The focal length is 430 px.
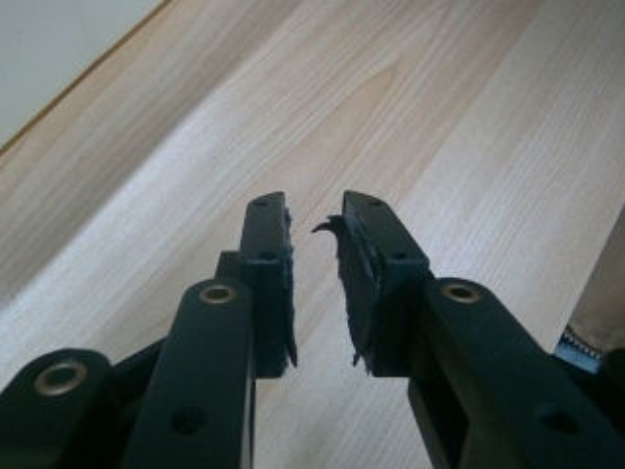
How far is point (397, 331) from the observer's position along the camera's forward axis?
8.0cm

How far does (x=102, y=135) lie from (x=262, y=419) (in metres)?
0.122

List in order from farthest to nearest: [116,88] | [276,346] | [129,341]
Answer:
[116,88] → [129,341] → [276,346]

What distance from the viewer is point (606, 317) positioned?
0.235 m

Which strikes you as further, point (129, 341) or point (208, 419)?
point (129, 341)

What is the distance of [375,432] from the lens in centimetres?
15.2

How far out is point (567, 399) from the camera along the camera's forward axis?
0.174 feet

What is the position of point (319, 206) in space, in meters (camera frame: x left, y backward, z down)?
(-0.002, -0.171, -0.011)

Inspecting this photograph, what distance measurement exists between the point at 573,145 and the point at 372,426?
6.20 inches

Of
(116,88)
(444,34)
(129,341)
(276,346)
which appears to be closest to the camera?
(276,346)

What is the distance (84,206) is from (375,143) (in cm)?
12.0

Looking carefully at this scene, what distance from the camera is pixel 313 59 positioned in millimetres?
190

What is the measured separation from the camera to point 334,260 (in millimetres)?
166

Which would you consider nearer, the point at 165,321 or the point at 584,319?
the point at 165,321

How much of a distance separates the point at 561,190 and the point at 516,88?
0.053m

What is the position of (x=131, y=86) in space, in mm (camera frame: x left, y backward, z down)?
(74, -169, -61)

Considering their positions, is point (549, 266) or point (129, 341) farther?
point (549, 266)

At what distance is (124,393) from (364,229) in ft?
0.174

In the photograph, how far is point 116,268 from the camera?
0.487 feet

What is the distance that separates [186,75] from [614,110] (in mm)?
204

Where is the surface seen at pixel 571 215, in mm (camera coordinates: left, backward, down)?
(-114, -194, -8)

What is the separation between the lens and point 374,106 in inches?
7.45

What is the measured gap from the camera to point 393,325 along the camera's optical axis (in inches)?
3.15
